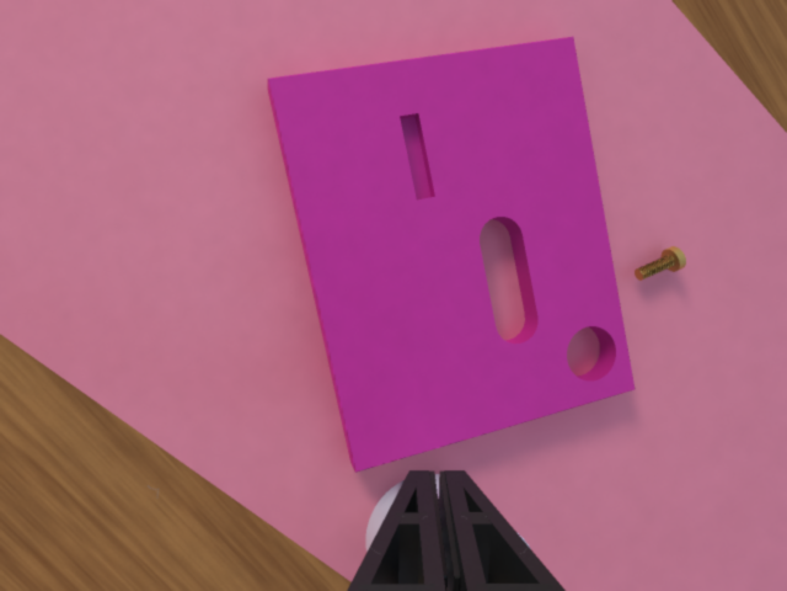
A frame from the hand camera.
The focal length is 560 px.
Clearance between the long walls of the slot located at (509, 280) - 2.0 centimeters
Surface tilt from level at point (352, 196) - 0°
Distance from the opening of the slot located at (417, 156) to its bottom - 0.5 centimeters
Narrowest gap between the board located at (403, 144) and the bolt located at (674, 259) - 1.6 centimeters
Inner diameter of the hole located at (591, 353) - 2.4 centimeters
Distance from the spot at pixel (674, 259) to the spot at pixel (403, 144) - 13.7 centimeters
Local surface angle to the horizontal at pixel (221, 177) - 0°
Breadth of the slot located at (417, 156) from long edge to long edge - 0.8 centimeters
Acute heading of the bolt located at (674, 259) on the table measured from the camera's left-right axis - 22°
